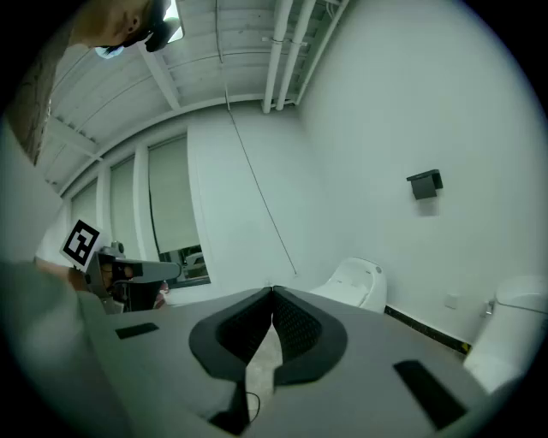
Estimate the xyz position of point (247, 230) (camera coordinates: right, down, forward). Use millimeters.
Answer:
(-287, 131, 1400)

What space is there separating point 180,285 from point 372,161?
8.338 ft

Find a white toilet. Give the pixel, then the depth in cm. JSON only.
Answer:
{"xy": [357, 283], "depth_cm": 79.2}

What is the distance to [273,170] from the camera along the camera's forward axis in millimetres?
1492

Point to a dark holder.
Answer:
(425, 184)

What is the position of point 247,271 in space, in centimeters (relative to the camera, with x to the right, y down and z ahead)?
(-29.1, 59.4, 137.0)

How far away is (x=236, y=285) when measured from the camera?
1.343 m

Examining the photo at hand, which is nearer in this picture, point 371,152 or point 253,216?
point 371,152

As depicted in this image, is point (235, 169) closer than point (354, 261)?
No

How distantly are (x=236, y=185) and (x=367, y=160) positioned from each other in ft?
4.296

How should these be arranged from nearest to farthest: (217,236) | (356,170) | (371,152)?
(371,152)
(356,170)
(217,236)

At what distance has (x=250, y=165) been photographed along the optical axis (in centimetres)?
145.8

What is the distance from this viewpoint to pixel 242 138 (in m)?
1.472

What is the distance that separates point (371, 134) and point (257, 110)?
5.134 feet

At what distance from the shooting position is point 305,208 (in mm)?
1511

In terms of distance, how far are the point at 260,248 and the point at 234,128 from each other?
1574 millimetres

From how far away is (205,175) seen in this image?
1.376 metres

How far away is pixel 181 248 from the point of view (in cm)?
148.0

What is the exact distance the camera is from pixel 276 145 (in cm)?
152.3
